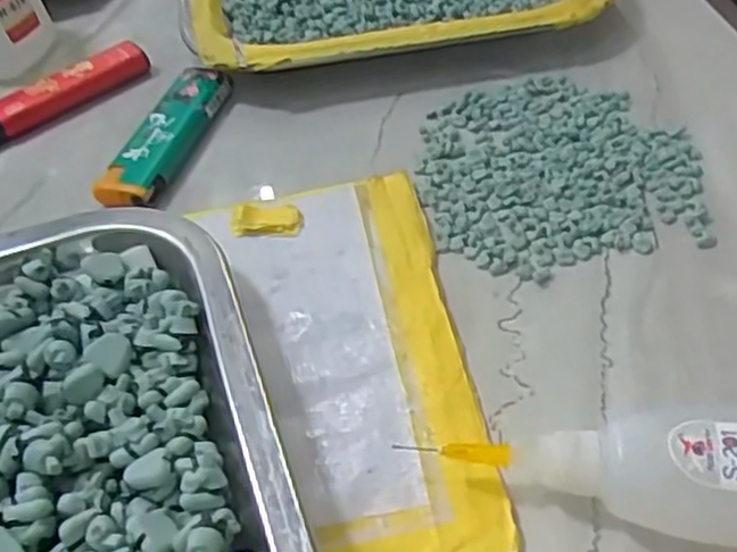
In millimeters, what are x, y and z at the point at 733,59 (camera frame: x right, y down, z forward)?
(156, -93, 333)

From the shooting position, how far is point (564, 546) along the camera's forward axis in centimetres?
20.3

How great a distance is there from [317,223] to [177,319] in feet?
0.233

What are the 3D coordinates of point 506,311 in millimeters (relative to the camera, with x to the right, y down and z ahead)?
(45, 12, 257)

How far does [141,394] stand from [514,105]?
0.190 meters

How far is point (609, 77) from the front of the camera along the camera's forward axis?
0.338m

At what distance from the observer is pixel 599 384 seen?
0.235m

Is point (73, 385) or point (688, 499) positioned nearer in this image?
point (688, 499)

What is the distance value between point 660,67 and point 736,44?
0.122 feet

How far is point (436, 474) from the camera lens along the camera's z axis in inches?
8.53

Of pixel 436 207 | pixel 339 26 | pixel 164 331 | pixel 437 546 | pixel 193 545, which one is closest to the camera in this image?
pixel 193 545

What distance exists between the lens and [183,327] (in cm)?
23.3

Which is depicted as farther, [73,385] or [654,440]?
[73,385]

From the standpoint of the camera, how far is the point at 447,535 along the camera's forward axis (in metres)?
0.206

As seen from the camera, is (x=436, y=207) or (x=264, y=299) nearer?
(x=264, y=299)

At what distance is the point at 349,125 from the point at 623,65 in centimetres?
12.4

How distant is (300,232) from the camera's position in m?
0.284

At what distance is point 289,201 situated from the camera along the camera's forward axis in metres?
0.291

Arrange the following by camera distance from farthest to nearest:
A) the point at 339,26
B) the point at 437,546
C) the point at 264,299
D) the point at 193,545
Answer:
1. the point at 339,26
2. the point at 264,299
3. the point at 437,546
4. the point at 193,545

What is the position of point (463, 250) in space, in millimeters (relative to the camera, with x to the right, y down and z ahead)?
(33, -9, 274)

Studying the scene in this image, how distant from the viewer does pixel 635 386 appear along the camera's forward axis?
23.3 centimetres

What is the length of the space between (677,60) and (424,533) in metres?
0.242

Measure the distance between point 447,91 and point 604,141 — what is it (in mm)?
71
